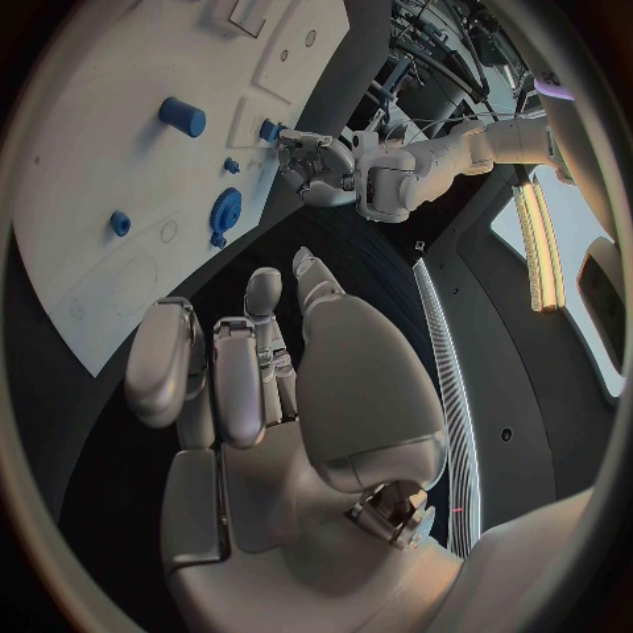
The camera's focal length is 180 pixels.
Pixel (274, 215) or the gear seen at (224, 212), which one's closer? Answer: the gear seen at (224, 212)
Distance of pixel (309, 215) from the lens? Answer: approx. 149 cm
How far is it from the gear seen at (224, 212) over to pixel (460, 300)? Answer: approx. 217 cm
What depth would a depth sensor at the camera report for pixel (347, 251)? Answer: approx. 154 cm
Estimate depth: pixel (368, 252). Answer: approx. 181 cm
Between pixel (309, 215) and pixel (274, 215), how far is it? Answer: approx. 110 cm
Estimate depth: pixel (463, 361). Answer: approx. 124 cm
